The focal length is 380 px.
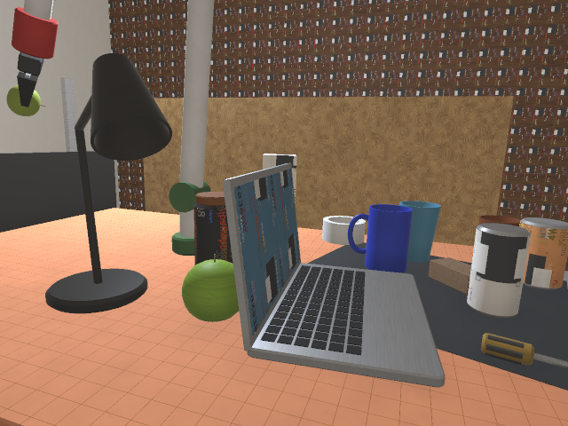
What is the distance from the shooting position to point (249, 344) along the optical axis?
404mm

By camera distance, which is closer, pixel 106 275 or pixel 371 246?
pixel 106 275

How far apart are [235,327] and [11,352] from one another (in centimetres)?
24.3

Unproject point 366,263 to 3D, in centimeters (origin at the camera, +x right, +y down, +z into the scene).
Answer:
(15.6, 9.5, 71.5)

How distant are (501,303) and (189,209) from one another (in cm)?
54.6

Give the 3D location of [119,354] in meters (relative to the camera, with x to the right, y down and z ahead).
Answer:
(-0.179, 0.154, 0.408)

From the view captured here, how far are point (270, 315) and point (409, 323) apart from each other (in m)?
0.176

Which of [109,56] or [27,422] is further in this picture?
[109,56]

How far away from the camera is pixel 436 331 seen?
1.568 ft

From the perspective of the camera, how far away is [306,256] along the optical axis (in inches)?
30.45

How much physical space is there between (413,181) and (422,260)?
38.1 cm

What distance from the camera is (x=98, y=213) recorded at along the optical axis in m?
1.122

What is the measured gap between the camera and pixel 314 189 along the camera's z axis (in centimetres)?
116.8

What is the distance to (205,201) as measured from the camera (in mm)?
634

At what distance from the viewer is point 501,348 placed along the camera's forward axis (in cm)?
41.2

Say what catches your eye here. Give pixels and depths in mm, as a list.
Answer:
- box (451, 273): 624 mm
- screwdriver (514, 351): 406 mm
- jar (211, 228): 638 mm
- can (498, 269): 507 mm

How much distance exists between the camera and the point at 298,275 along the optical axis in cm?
62.2

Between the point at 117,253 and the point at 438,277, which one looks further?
the point at 117,253
